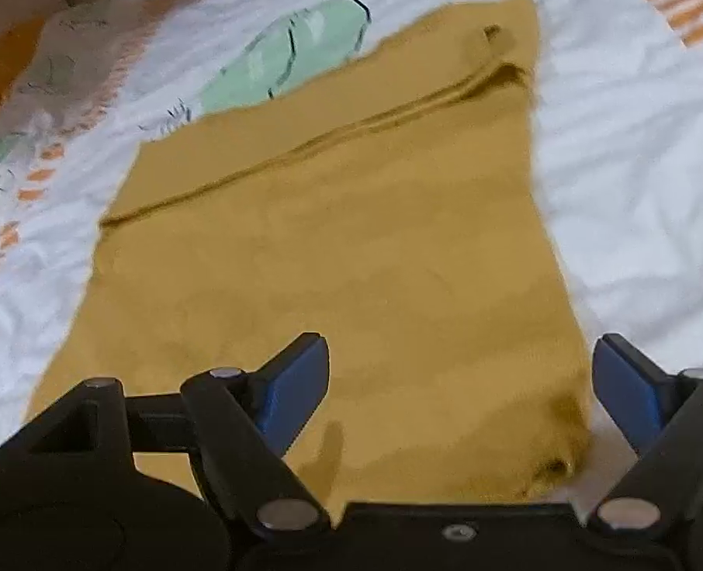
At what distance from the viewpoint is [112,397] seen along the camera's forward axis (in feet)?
0.29

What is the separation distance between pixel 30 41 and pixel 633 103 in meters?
1.37

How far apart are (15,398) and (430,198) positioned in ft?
1.20

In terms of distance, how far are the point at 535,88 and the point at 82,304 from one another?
0.39m

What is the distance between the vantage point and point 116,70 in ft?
3.12

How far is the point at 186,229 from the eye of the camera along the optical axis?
0.44 m

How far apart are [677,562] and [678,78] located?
32.6 centimetres

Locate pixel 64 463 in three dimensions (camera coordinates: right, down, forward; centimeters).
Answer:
(-3.9, 2.4, 6.8)

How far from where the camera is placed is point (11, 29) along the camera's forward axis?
120.7 cm

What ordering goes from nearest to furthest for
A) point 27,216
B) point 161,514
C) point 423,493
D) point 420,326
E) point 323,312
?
point 161,514 < point 423,493 < point 420,326 < point 323,312 < point 27,216

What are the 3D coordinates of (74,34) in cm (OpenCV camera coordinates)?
(-65.1, -52.6, 110.7)

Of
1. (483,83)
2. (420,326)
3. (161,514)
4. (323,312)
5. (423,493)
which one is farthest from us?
(483,83)

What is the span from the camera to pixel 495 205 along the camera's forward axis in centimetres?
28.4

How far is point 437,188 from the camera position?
0.32 meters

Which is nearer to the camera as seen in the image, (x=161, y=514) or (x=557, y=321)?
(x=161, y=514)

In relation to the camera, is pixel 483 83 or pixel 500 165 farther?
pixel 483 83

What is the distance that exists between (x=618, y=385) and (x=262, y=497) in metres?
0.08

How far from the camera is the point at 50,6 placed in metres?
1.31

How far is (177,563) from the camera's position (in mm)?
53

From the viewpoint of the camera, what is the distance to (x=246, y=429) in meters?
0.08

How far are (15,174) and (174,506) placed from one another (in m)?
0.93

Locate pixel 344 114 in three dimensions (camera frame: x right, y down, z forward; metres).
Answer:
(-0.007, -0.129, 0.429)

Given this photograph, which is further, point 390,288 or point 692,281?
point 390,288
